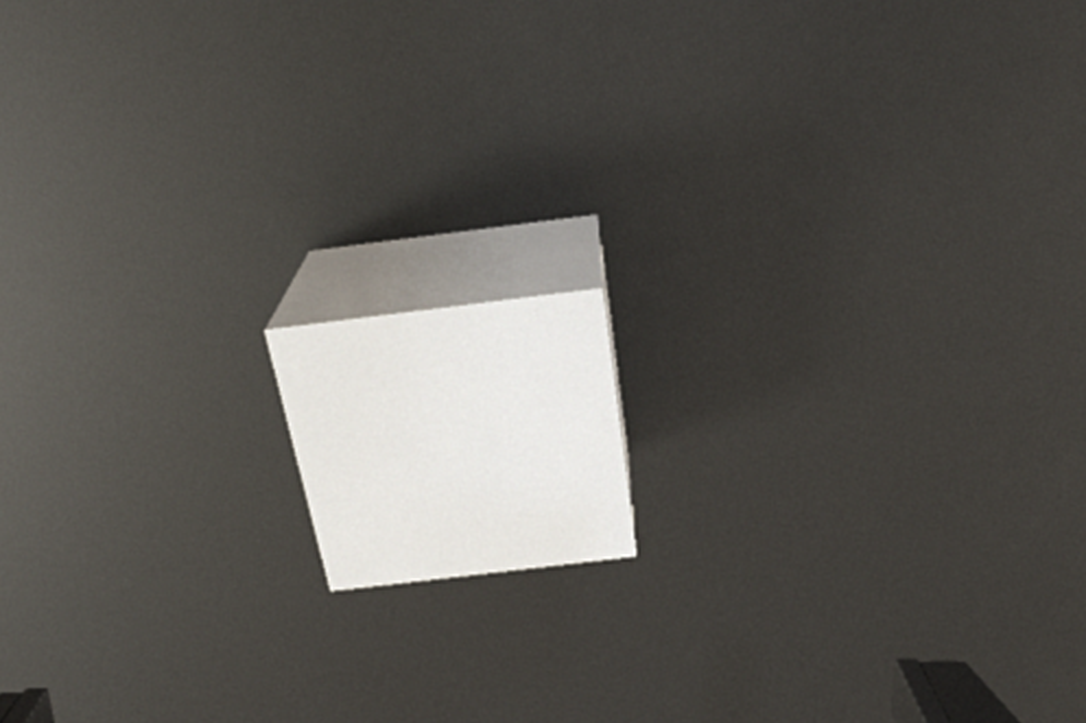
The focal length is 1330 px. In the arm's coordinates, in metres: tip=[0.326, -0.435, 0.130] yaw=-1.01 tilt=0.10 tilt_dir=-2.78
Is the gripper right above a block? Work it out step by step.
Block: pixel (457, 403)
Going straight down, the gripper lands at: (502, 447)
Offset right in the image ≈ -0.006 m
Offset up in the image ≈ 0.007 m
Image right, in the arm's axes = (cos(yaw), sin(yaw)) = (cos(-1.01), sin(-1.01)) = (0.532, -0.847)
Image up, in the arm's axes = (-sin(yaw), cos(yaw)) = (0.847, 0.532)
Move = offset right * image right + offset up * image up = -0.006 * (0.532, -0.847) + 0.007 * (0.847, 0.532) = (0.003, 0.009) m
New position = tip + move = (0.326, -0.435) + (0.003, 0.009) = (0.329, -0.426) m
Distance to move = sqrt(0.003^2 + 0.009^2) = 0.009 m
Lined up (within 0.02 m)? 0.009 < 0.02, so yes
